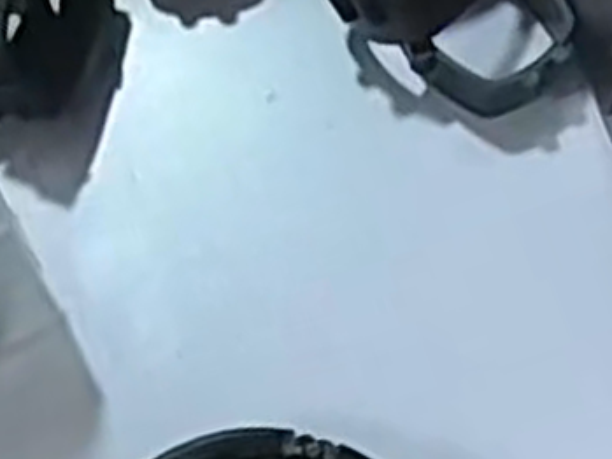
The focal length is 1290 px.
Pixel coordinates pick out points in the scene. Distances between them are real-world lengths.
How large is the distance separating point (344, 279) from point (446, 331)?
0.028 metres

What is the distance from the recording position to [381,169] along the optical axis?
326mm

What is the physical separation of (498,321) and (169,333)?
8.0 cm

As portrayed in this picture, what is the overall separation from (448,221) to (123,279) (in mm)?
81

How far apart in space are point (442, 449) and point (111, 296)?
89mm

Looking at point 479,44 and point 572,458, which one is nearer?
point 572,458

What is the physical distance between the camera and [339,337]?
0.310 meters

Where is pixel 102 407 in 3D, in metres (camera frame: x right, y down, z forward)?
(-0.048, 0.042, 0.308)

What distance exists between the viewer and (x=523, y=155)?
1.062 ft

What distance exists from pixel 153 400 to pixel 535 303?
9.4 cm

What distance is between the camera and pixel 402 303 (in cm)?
31.2

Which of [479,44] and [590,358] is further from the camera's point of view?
[479,44]

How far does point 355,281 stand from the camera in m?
0.315

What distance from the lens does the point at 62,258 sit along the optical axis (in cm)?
32.2

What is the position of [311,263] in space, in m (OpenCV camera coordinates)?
(0.001, 0.008, 0.318)

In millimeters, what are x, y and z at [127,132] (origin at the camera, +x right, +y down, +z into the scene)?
(-46, -25, 333)

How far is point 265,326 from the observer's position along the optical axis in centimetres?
31.3

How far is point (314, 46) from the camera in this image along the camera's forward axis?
1.110ft

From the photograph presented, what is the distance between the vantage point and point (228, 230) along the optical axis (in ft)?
1.061

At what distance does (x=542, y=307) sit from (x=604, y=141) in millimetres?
47
